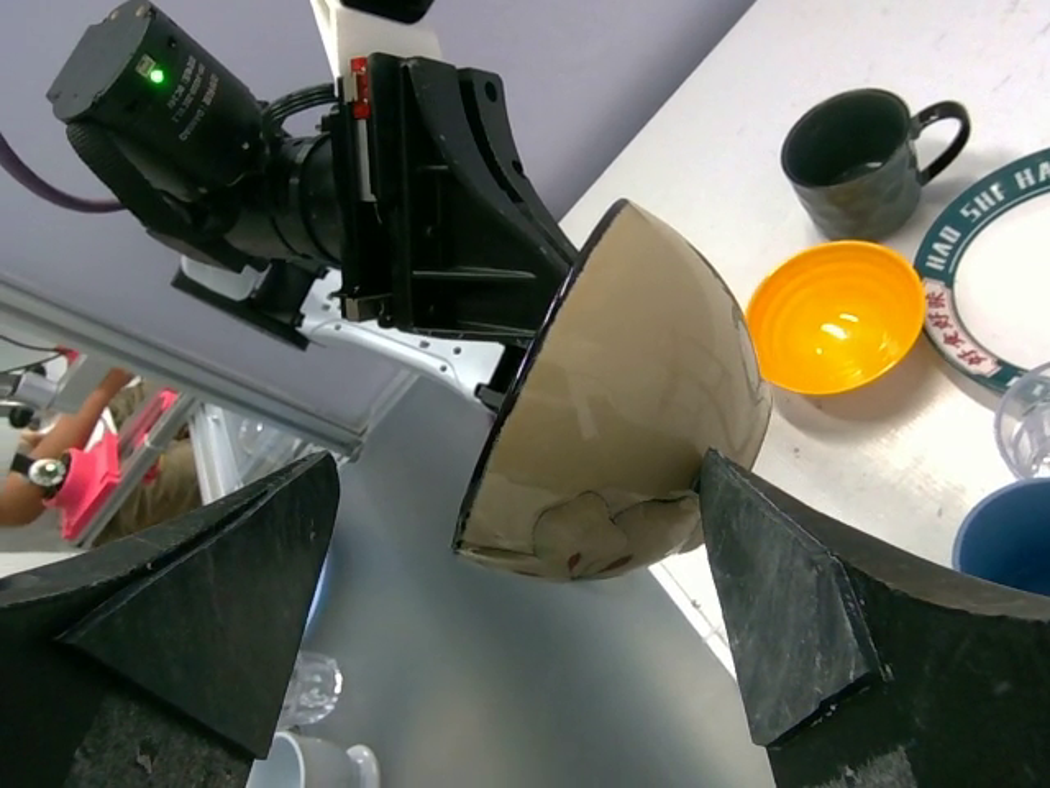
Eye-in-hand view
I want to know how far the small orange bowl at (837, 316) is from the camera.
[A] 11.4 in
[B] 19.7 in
[B]
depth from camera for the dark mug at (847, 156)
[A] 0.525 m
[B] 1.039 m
[A]
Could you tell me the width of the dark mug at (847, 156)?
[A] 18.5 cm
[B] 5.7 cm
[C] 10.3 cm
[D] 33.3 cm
[C]
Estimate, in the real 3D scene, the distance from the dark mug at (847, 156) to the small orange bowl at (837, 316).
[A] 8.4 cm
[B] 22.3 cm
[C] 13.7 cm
[C]
